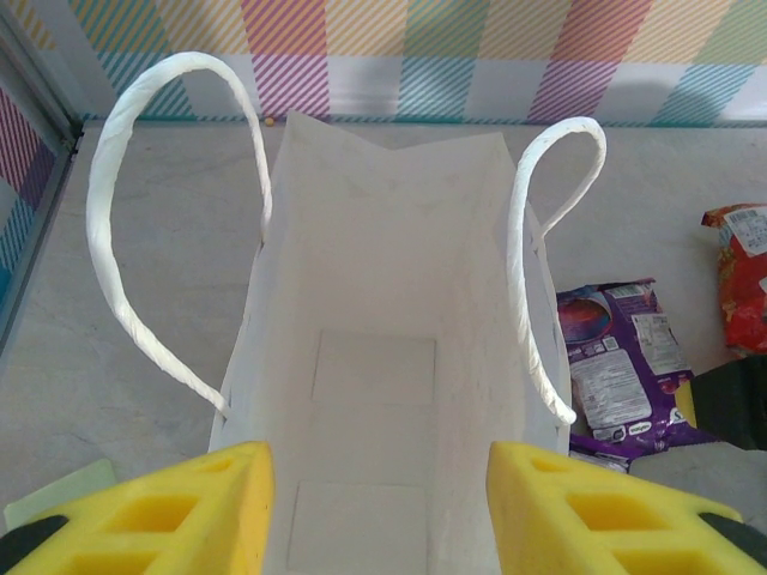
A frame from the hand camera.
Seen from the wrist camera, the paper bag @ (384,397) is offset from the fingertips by 0.7 cm to the right.
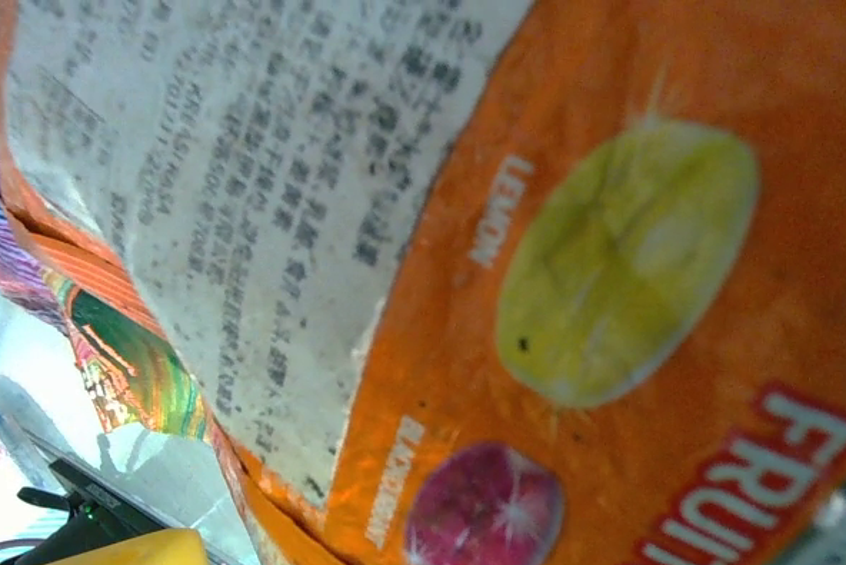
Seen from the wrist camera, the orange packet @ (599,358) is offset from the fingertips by 0.9 cm to the right.
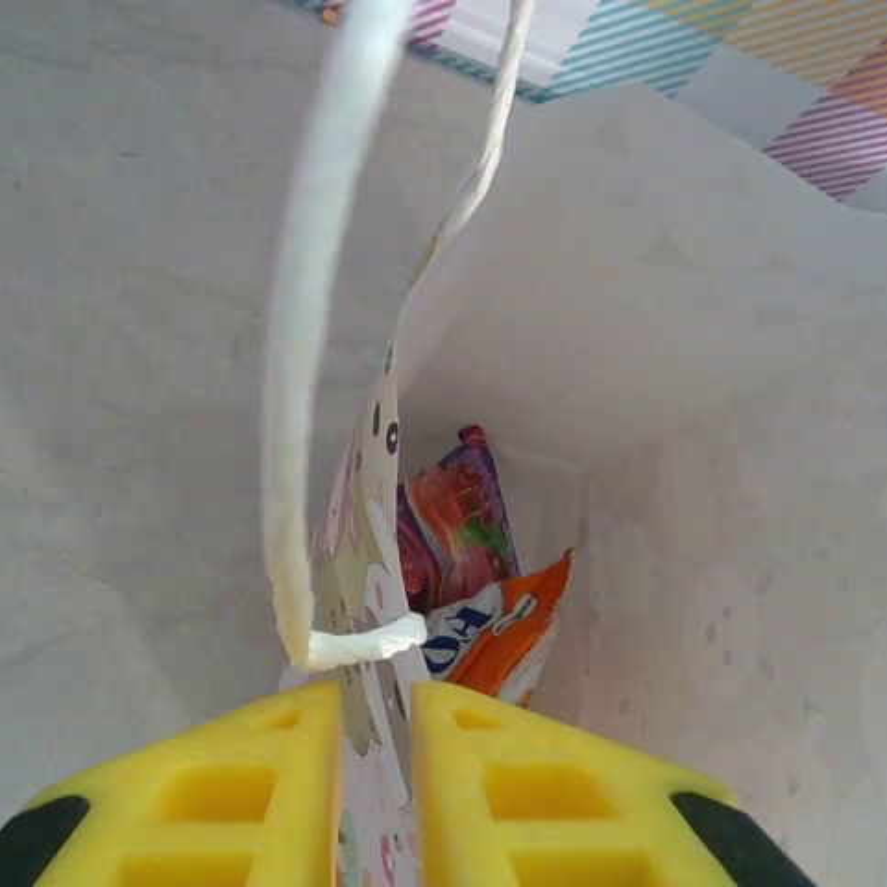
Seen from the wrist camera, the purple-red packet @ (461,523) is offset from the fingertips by 4.1 cm to the right.
